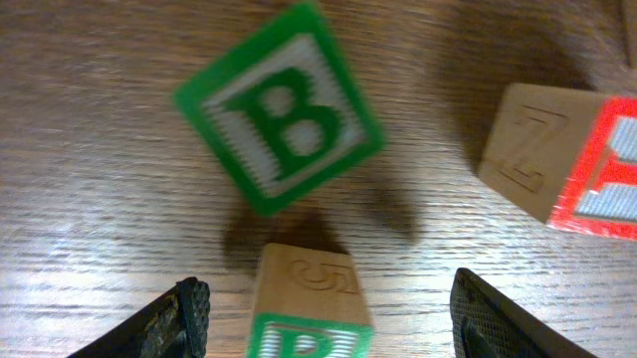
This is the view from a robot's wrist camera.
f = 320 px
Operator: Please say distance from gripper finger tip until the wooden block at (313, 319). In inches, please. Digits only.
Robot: 0.7
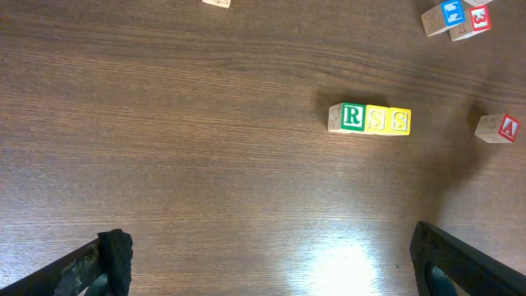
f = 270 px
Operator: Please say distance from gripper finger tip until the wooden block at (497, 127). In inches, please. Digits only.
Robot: 16.0
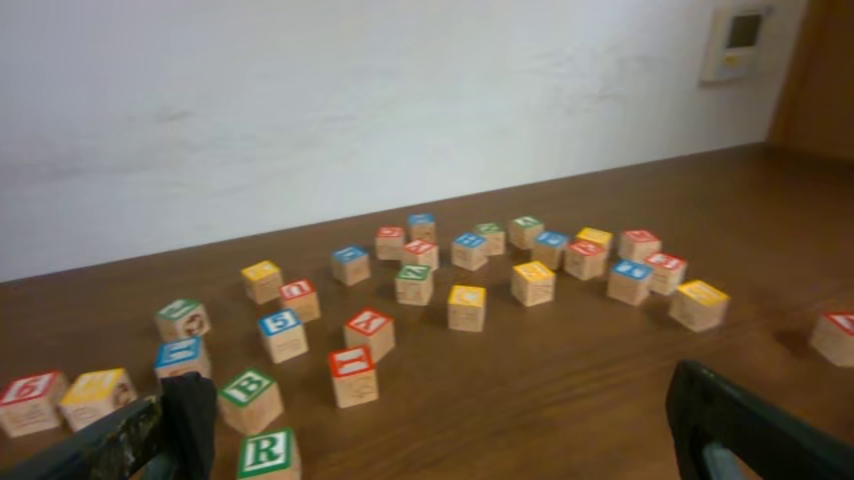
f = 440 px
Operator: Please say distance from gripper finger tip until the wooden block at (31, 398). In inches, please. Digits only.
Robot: 14.2
